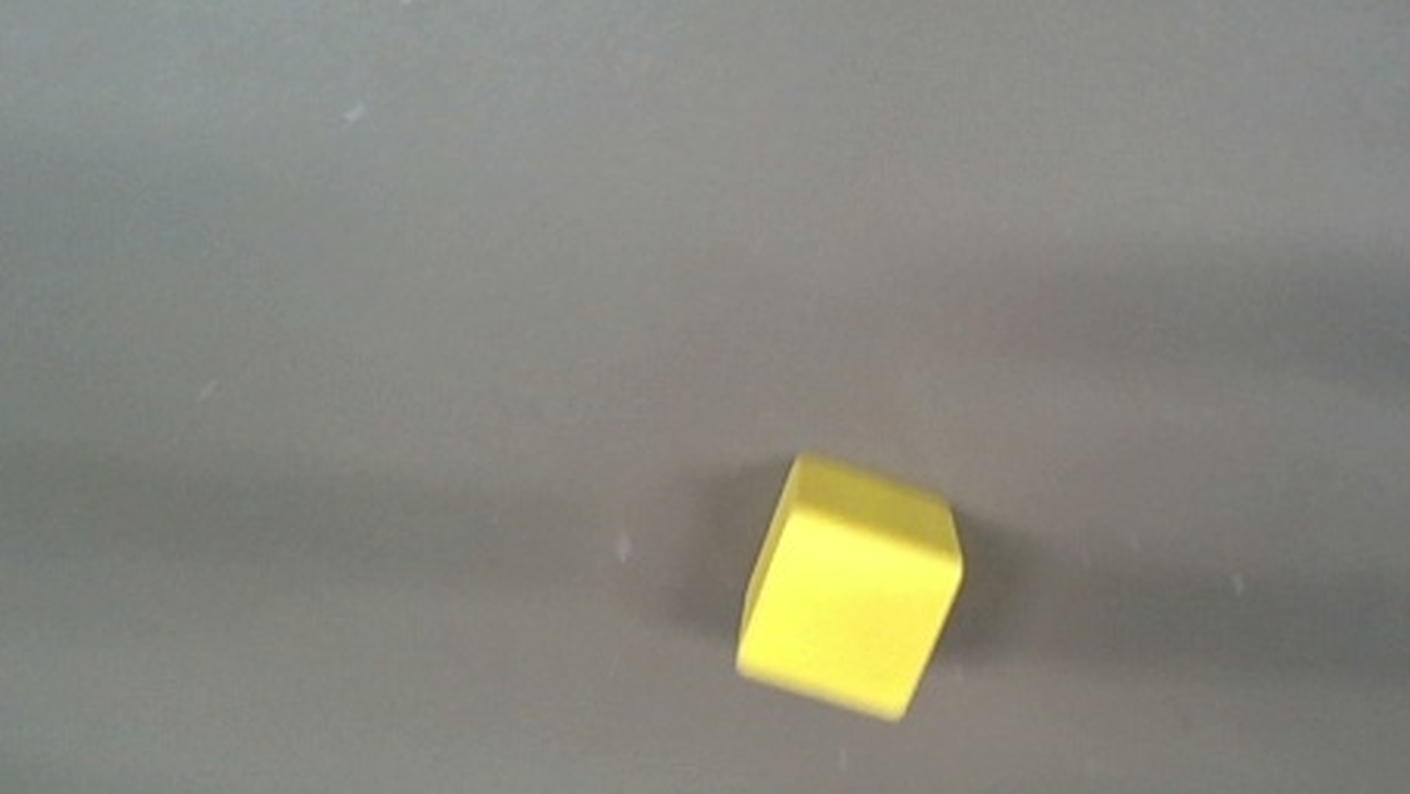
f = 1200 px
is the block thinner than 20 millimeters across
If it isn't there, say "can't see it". Nope
